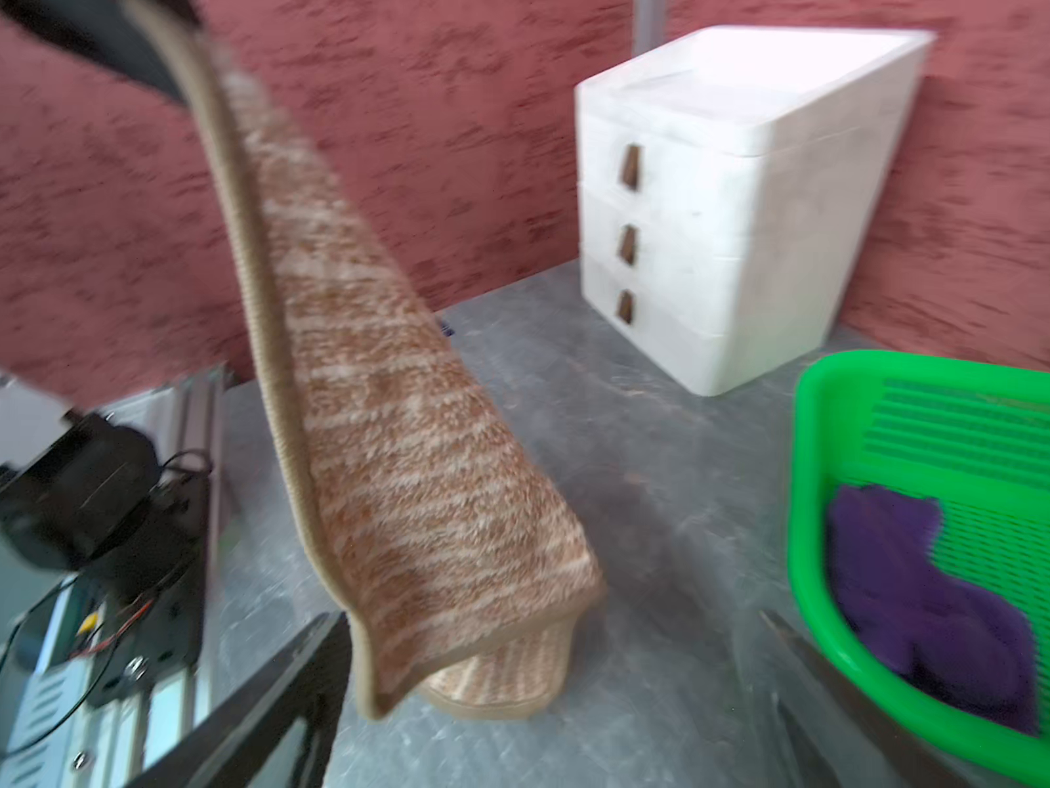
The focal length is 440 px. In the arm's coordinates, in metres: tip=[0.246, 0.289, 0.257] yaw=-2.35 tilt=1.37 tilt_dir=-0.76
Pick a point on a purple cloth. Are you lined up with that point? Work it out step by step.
Purple cloth: pixel (936, 628)
Where the gripper would land if lowered straight down: below the image
Offset right in the image: about 0.201 m
Offset up in the image: about 0.074 m
Image right, in the arm's axes = (cos(yaw), sin(yaw)) = (cos(-2.35), sin(-2.35)) = (-0.703, -0.711)
Image up, in the arm's axes = (-sin(yaw), cos(yaw)) = (0.711, -0.703)
Move = offset right * image right + offset up * image up = 0.201 * (-0.703, -0.711) + 0.074 * (0.711, -0.703) = (-0.089, -0.195) m
Goal = tip + move = (0.246, 0.289) + (-0.089, -0.195) = (0.157, 0.094) m
Distance to move = sqrt((-0.089)^2 + (-0.195)^2) = 0.214 m
Lined up (within 0.02 m)? 0.214 >= 0.02, so no
